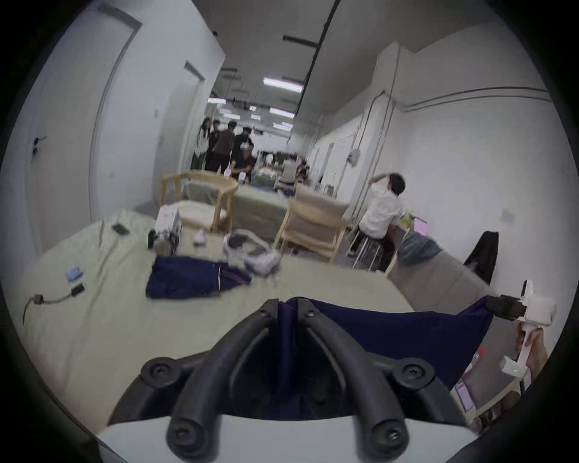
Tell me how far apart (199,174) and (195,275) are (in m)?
1.177

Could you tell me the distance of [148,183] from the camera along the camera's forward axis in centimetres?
193.7

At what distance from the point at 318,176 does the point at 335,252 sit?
567.2 cm

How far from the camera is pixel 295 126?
6.877 metres

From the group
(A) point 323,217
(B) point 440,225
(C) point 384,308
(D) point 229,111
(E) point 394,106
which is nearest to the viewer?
(C) point 384,308

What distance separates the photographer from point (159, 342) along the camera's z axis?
1.005ft

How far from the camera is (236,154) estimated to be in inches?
116.72

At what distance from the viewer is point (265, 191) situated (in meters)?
2.565

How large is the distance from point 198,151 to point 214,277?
3581mm

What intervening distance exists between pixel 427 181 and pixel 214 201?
3118mm

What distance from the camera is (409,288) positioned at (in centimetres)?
86.1

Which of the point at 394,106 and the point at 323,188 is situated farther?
the point at 323,188

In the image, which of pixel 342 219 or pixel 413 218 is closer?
pixel 342 219

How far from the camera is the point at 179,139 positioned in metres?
2.375

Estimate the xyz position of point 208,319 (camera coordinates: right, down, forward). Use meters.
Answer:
(-0.249, 0.268, 0.448)

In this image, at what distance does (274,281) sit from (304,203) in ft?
2.350

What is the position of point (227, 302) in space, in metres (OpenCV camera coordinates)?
(-0.215, 0.244, 0.537)

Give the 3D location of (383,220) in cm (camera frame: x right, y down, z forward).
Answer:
(113.4, -14.4, 186.7)

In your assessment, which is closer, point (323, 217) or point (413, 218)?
point (323, 217)

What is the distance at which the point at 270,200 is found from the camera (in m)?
2.048

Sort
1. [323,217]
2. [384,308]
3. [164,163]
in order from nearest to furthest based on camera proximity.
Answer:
[384,308] → [323,217] → [164,163]

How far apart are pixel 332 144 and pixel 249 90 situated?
5.135 meters

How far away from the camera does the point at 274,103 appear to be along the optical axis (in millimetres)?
6675
